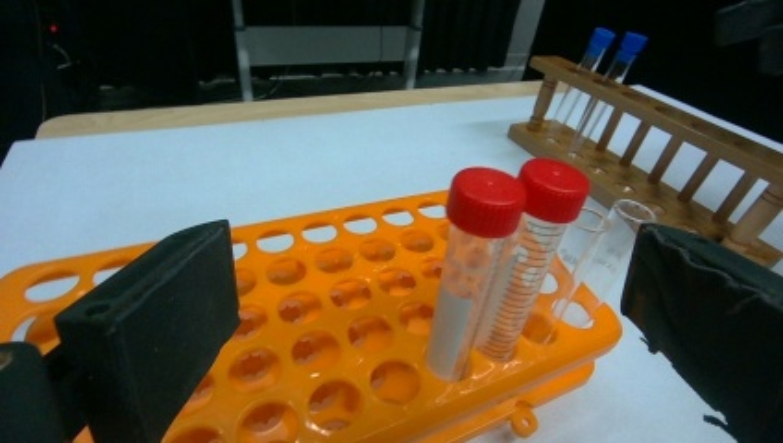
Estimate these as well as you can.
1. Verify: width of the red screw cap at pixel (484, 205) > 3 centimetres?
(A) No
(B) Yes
A
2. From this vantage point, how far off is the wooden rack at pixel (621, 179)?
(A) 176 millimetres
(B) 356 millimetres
B
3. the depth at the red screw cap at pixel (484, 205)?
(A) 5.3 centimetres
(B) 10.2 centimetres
B
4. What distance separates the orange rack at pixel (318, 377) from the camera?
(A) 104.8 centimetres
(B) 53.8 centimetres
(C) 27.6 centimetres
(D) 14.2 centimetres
D
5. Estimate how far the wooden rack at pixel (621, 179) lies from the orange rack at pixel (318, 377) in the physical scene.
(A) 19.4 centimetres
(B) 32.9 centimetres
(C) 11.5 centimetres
B
